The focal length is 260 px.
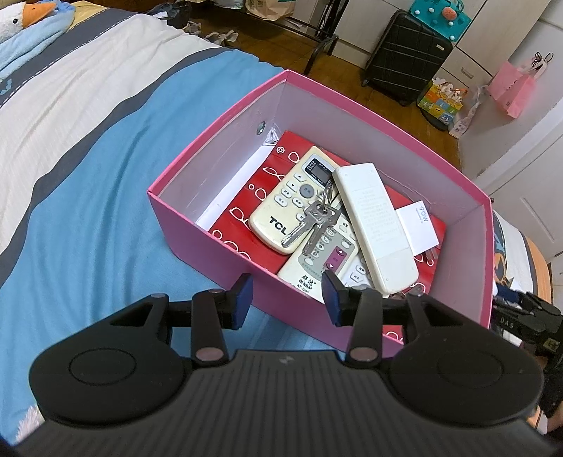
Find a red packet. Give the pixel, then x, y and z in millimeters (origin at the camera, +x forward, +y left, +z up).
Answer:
(239,214), at (251, 42, 2)

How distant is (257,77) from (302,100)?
0.615 ft

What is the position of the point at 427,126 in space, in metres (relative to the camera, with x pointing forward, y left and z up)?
(1.363, -0.874, 0.549)

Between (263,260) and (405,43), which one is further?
(405,43)

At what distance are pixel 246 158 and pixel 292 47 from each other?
1408mm

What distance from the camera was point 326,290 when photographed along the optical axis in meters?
0.136

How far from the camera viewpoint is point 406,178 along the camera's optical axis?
0.941ft

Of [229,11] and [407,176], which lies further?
[229,11]

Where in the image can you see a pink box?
[197,225]

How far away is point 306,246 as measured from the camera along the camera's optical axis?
24.4 centimetres

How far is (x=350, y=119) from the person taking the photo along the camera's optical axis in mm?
265

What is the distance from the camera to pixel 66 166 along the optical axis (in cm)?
23.9

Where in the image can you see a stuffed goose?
[21,17]

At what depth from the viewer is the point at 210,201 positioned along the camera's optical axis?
260 millimetres

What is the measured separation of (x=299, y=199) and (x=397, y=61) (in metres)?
1.357

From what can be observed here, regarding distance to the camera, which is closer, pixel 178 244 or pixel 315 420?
pixel 315 420

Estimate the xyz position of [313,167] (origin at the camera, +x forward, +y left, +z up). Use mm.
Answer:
(280, -33, 53)

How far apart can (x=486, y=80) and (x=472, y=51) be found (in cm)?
21.5

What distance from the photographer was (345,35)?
1.281 meters

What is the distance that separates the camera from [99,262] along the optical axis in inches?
8.15
